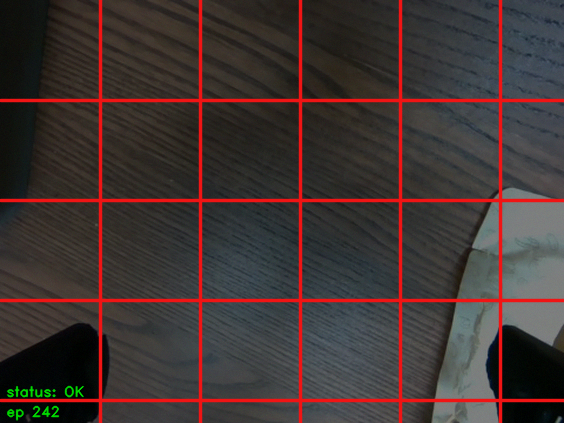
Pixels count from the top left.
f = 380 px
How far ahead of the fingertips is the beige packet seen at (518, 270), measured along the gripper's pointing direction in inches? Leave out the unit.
2.2
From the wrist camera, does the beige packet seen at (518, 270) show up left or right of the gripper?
right
